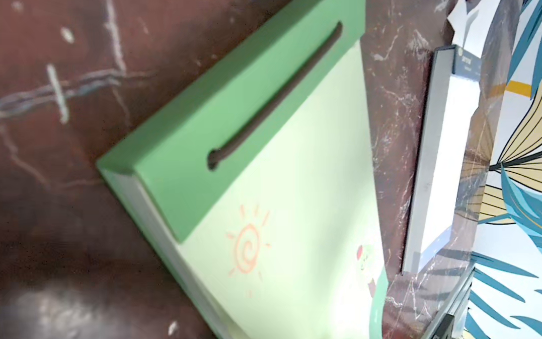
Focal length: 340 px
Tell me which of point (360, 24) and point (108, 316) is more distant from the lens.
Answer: Point (360, 24)
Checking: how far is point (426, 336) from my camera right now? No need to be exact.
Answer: 39 cm
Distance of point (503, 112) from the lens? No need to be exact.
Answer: 62 cm
